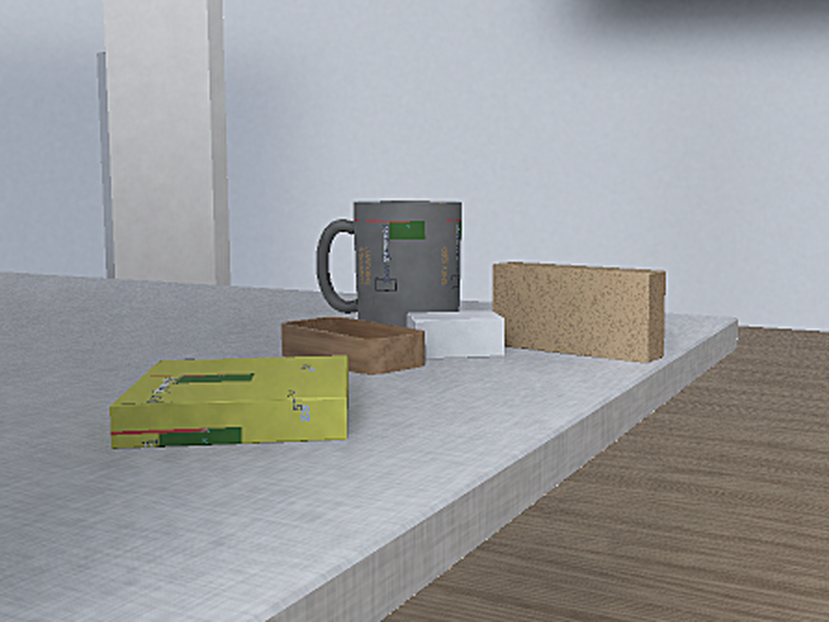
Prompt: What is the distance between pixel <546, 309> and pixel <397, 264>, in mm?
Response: 113 mm

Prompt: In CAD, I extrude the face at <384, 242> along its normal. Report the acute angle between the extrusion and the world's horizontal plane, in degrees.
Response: 1°

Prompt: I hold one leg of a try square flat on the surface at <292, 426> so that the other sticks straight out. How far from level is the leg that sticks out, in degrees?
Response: 0°

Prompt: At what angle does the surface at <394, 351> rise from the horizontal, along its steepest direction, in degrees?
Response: 90°

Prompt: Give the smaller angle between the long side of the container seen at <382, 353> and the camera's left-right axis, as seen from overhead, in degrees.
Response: 49°

